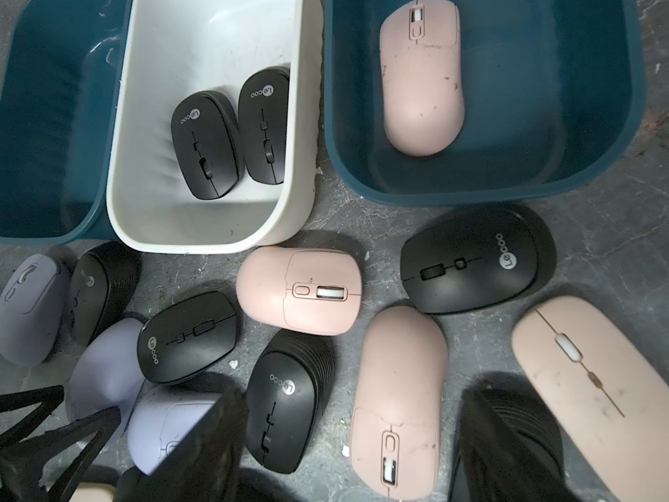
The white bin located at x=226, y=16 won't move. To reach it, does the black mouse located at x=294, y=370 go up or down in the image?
up

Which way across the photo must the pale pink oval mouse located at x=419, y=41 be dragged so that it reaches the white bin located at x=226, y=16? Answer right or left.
left

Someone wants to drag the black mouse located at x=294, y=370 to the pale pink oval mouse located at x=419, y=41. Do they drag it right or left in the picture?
right

